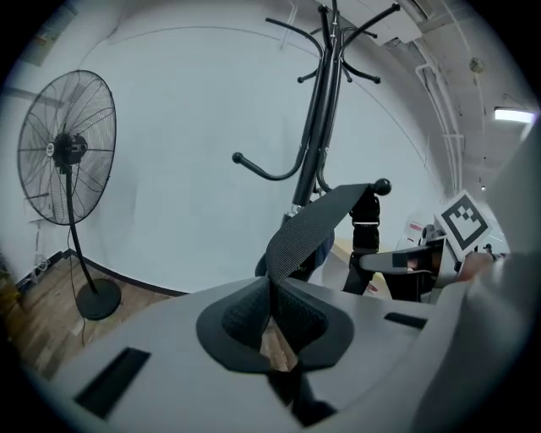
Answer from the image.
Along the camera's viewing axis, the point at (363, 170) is 100 centimeters out.
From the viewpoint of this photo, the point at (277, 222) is 88 centimeters away.
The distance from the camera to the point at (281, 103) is 67 centimeters.
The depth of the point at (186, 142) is 60 centimeters.
